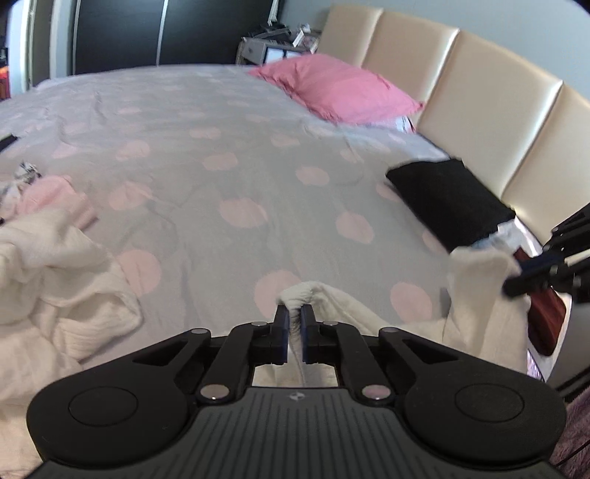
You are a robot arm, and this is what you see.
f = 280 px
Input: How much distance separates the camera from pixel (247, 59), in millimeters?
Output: About 1602 mm
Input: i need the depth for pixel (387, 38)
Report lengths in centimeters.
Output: About 98.7 cm
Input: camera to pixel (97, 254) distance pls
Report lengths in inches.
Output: About 9.2 in
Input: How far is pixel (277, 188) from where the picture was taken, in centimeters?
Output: About 45.6 cm
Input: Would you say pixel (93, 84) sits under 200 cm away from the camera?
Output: Yes
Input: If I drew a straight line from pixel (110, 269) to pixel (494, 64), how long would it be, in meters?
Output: About 1.205 m
